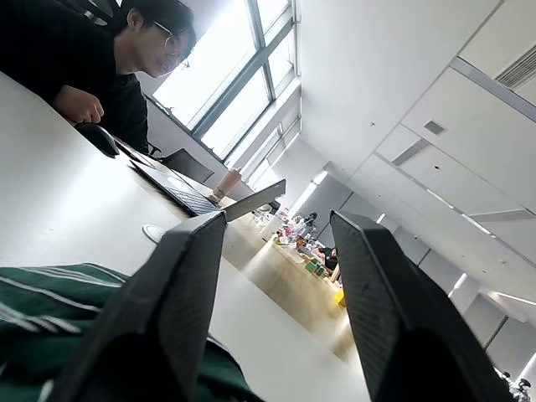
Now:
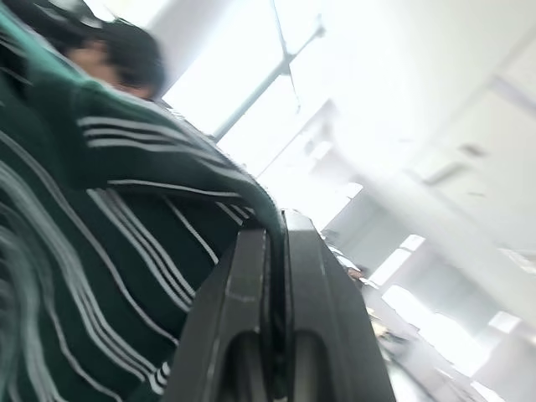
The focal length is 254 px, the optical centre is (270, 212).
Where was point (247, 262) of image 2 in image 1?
on the gripper
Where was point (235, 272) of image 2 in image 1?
on the gripper
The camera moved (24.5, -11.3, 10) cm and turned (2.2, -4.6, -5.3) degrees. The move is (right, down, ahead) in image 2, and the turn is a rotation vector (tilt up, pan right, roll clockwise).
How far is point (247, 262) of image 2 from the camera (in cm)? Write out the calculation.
Match in image 1: it moves with the camera, so can't triangulate
Depth by eye: about 6.6 cm
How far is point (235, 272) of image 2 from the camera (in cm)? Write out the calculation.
Match in image 1: it moves with the camera, so can't triangulate
Depth by eye: about 6.3 cm
